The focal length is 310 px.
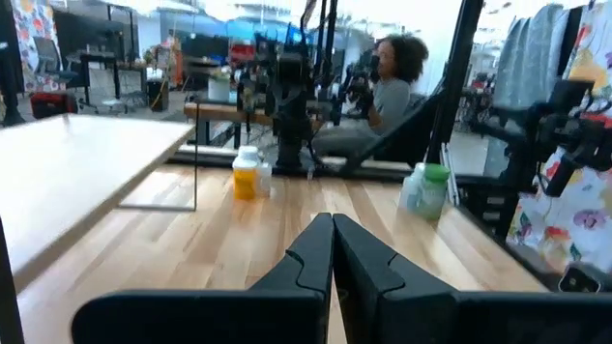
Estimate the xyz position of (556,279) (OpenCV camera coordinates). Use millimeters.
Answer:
(366, 158, 449)

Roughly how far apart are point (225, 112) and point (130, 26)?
411.6 cm

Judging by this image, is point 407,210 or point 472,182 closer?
point 407,210

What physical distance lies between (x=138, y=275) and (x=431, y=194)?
52.4 cm

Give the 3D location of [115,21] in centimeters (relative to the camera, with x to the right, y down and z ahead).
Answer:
(-288.7, -227.8, 473.0)

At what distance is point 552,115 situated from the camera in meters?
0.730

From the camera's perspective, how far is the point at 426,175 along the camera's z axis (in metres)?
0.626

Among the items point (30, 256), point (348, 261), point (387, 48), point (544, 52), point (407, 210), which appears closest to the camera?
point (348, 261)

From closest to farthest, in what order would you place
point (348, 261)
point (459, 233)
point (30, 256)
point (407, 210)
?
point (348, 261), point (30, 256), point (459, 233), point (407, 210)

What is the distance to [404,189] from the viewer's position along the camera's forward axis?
67.6cm

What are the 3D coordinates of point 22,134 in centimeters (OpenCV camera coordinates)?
(-35.3, -4.6, 38.9)

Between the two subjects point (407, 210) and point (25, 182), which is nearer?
point (25, 182)

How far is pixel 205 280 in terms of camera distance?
0.393 metres

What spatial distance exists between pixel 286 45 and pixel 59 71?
5703 millimetres

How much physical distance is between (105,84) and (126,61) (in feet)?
1.648

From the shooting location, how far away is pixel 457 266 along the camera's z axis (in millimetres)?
480

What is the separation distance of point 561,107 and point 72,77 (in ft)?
19.816

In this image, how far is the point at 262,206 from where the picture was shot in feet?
2.040

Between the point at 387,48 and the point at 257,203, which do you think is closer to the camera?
the point at 257,203

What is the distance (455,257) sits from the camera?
1.659 ft

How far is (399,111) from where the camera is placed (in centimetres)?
186.1

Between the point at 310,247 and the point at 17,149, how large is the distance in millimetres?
407

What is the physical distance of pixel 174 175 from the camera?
730 mm
